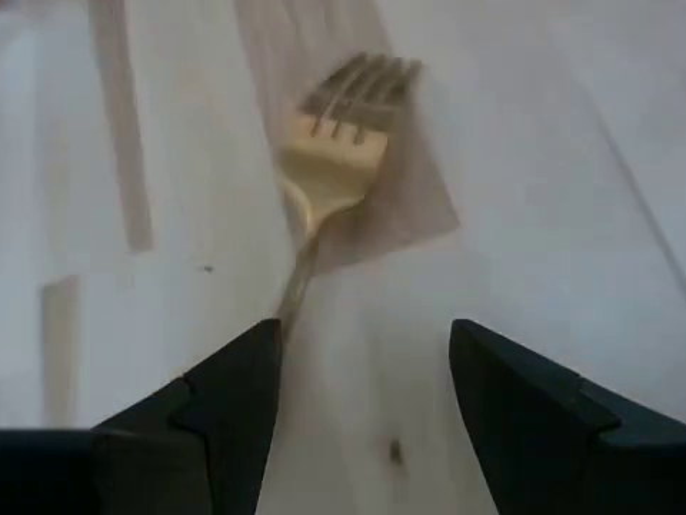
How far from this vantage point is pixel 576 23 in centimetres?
13.7

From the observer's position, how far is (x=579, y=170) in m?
0.12

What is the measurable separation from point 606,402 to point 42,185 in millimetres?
180

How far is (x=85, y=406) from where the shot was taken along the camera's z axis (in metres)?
0.13

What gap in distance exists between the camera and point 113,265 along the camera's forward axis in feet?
0.48

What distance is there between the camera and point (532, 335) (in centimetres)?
11.5

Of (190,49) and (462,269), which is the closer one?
(462,269)

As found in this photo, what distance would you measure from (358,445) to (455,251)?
0.06 m

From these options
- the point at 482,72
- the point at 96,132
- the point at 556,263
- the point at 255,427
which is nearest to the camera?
the point at 255,427

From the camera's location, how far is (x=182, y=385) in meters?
0.07

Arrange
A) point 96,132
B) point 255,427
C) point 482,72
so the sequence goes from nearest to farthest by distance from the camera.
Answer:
1. point 255,427
2. point 482,72
3. point 96,132

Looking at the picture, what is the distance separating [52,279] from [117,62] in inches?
3.34

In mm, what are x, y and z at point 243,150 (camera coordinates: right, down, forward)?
(-32, -34, 148)

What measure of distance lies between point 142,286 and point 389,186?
81 millimetres

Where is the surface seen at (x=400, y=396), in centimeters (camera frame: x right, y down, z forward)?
(1.4, 3.5, 11.7)

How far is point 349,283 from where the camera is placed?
12.8 centimetres

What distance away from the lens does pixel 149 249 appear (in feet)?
0.47

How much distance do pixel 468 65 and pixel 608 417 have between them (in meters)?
0.11

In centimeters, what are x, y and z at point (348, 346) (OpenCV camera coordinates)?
(0.1, 2.4, 12.3)

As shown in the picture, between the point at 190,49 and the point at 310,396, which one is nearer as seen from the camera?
the point at 310,396

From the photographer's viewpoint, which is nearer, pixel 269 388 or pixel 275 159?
pixel 269 388

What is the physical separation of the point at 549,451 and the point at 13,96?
8.49 inches

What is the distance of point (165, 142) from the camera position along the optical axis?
15.6cm
